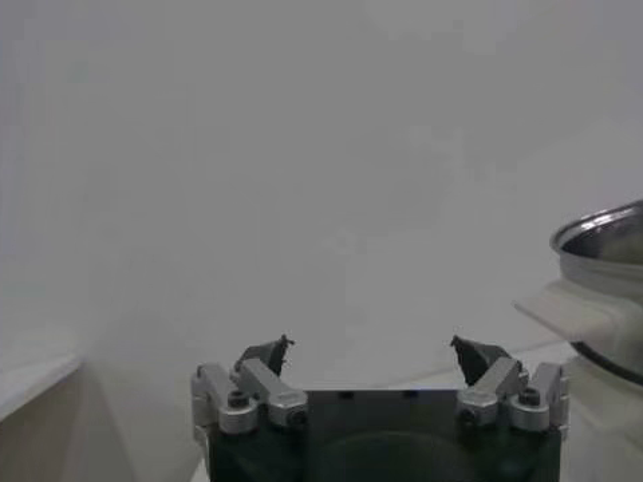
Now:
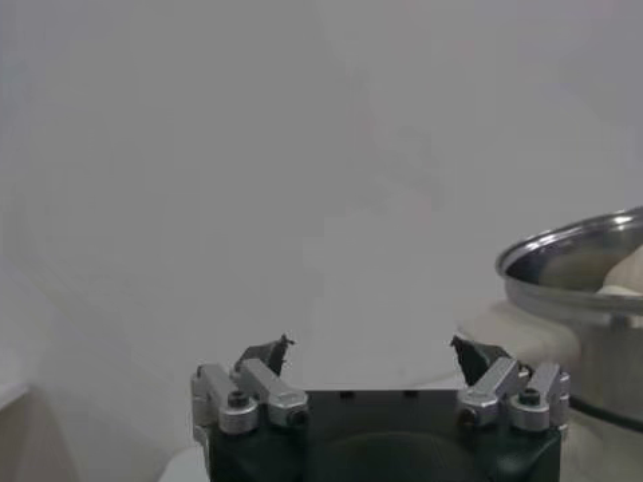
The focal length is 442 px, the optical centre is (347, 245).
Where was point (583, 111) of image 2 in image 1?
[632, 92]
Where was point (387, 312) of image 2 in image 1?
[426, 296]
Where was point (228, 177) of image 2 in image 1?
[271, 160]
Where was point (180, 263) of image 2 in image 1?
[223, 245]
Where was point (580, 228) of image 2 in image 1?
[638, 208]
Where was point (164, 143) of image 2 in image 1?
[209, 127]
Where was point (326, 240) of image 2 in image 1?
[366, 223]
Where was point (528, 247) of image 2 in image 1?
[583, 226]
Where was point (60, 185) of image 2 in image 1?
[111, 168]
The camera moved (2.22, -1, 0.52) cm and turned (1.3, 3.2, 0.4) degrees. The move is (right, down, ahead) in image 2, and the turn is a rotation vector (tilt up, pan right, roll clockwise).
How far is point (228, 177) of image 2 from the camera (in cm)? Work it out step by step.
Same point in image 1: (271, 160)
Lens distortion: small
Corrected for the turn = (271, 160) rotated by (-1.3, -3.2, -0.4) degrees = (245, 170)
Parallax in x = 245 − 228 = 17 px
Pixels from centre = 245 − 347 = -102 px
Depth = (focal length × move right − pixels from centre × move ahead) / parallax = (442 × 2.22 − (-102) × 0.52) / 17 = (981.24 − (-53.04)) / 17 = 1034.28 / 17 = 60.8 cm
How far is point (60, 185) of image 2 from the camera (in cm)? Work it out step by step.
Same point in image 1: (111, 168)
Lens distortion: small
Corrected for the turn = (111, 168) rotated by (-1.3, -3.2, -0.4) degrees = (79, 178)
Parallax in x = 79 − 60 = 19 px
Pixels from centre = 79 − 347 = -268 px
Depth = (focal length × move right − pixels from centre × move ahead) / parallax = (442 × 2.22 − (-268) × 0.52) / 19 = (981.24 − (-139.36)) / 19 = 1120.6 / 19 = 59.0 cm
